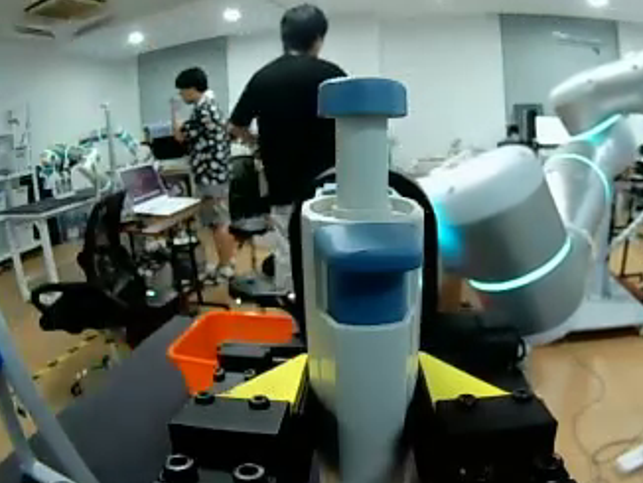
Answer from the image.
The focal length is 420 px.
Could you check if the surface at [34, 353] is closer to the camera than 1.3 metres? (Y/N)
N
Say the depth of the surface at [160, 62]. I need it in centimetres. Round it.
560 centimetres, roughly.
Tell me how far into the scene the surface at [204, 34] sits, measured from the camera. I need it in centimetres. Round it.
That's 502 centimetres.
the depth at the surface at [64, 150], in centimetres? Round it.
About 251 centimetres.
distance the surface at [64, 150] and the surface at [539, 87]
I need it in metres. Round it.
I get 5.18 metres.
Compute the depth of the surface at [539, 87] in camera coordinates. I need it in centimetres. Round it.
452 centimetres, roughly.
